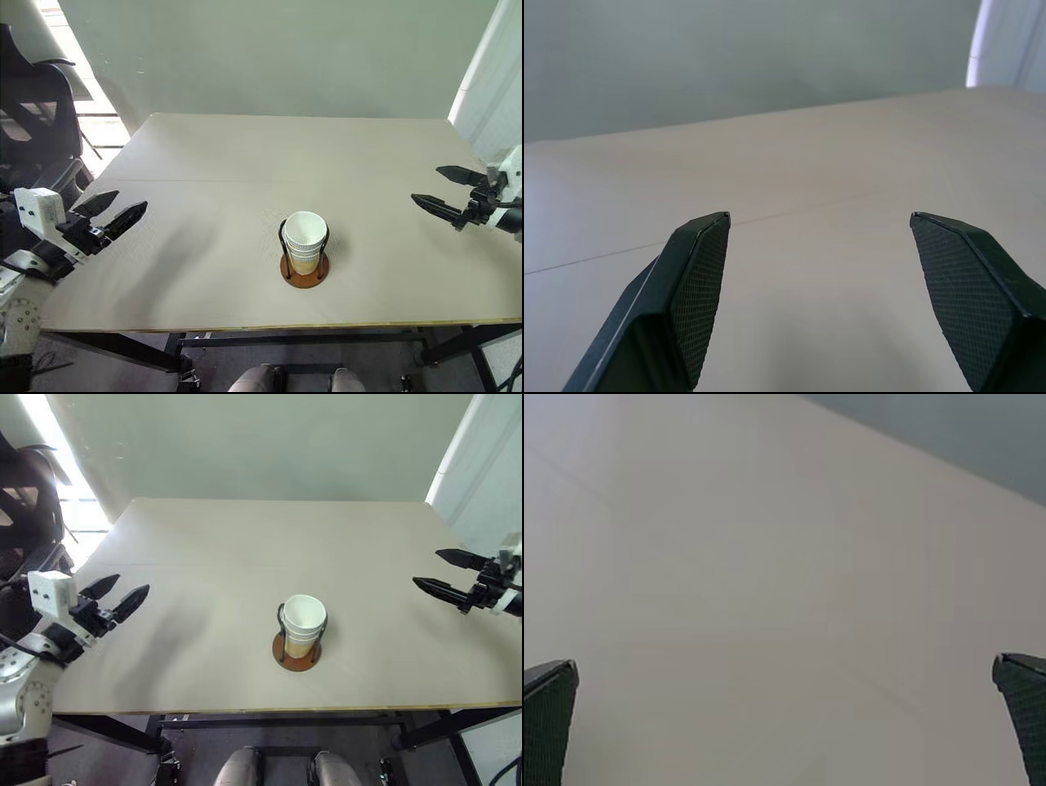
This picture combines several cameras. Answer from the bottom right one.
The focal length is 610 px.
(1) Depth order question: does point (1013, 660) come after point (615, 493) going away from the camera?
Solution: no
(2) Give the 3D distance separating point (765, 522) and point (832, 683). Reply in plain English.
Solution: approx 0.183 metres
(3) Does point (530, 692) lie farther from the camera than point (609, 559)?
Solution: no
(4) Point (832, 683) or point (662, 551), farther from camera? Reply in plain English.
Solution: That would be point (662, 551).
